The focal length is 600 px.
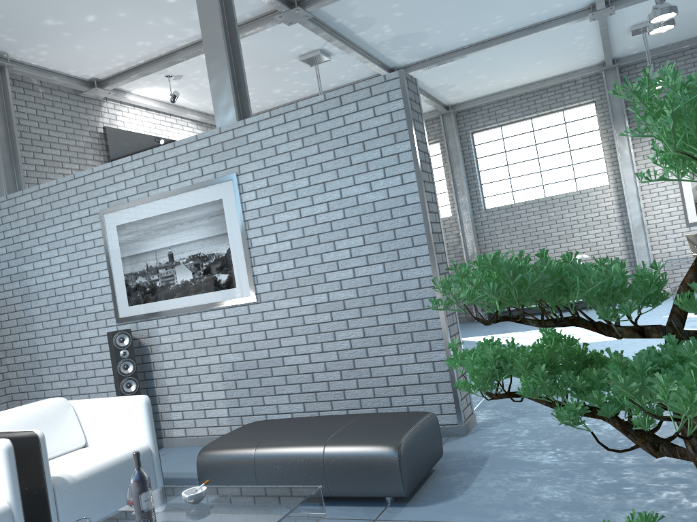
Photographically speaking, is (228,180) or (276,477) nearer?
(276,477)

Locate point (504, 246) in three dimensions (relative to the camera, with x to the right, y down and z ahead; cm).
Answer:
(285, -27, 1104)

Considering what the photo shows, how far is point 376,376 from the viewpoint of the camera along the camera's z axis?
4269 mm

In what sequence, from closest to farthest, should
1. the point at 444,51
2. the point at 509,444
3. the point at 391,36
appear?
the point at 509,444 → the point at 391,36 → the point at 444,51

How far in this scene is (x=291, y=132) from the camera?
447cm

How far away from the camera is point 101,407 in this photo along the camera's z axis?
3.84m

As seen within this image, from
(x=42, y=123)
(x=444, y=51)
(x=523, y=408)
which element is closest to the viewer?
(x=523, y=408)

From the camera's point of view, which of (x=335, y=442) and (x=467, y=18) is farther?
(x=467, y=18)

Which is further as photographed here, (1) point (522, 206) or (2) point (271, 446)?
(1) point (522, 206)

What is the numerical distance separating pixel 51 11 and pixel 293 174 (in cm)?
299

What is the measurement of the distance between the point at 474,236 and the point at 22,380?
7655 mm

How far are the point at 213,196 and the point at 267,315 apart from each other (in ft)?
3.40

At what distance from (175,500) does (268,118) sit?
284 cm

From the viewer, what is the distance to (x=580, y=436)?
3617 millimetres

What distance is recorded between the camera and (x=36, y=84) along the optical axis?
680 cm

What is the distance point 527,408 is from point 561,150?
7.43 m

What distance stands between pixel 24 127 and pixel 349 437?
215 inches

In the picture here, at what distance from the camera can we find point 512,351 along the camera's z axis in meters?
0.81

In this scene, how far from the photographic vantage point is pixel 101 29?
599 cm

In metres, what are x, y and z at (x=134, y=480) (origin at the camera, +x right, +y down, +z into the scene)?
(-0.84, 0.86, 2.37)

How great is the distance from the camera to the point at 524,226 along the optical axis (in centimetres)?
1087

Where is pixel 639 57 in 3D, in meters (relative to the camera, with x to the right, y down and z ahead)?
(4.72, -3.30, 9.78)

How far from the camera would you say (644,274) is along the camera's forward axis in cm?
80
